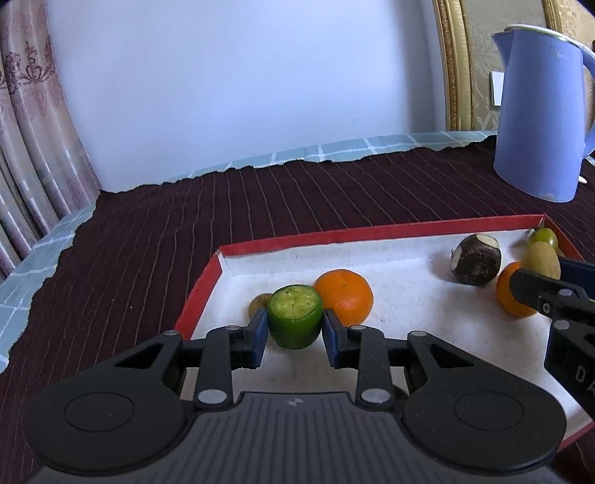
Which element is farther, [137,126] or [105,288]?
[137,126]

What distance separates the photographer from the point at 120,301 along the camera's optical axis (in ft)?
0.845

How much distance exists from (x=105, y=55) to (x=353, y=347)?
3.411 feet

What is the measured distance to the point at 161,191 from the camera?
48.6cm

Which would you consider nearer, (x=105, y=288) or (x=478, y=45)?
(x=105, y=288)

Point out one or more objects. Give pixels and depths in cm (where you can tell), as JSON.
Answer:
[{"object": "red-rimmed tray", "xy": [197, 301], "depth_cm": 19.8}, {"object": "dark striped cloth", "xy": [156, 238], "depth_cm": 34.7}, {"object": "cut green fruit", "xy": [294, 316], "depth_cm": 14.1}, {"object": "blue kettle", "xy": [539, 123]}]

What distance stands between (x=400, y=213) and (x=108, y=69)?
37.91 inches

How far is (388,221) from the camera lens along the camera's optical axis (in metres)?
0.280

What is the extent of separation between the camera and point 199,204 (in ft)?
1.304

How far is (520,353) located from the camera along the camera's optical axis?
0.133 m

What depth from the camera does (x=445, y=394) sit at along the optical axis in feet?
0.181

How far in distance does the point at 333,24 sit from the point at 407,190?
0.531 m

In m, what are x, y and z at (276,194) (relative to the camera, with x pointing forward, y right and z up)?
(0.370, -0.025, 0.072)

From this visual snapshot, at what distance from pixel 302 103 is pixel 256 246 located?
59.4 cm

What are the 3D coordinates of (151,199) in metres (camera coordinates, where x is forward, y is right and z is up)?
(0.463, -0.267, 0.090)

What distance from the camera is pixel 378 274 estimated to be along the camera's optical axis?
0.721 feet

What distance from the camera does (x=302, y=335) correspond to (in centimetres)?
14.2
